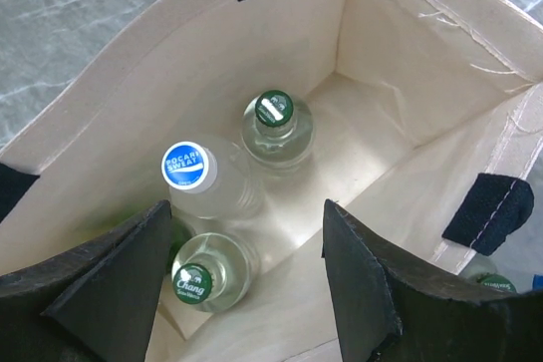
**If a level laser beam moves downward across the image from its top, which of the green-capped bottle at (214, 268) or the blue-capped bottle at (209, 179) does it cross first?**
the blue-capped bottle

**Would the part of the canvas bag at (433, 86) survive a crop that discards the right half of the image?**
no

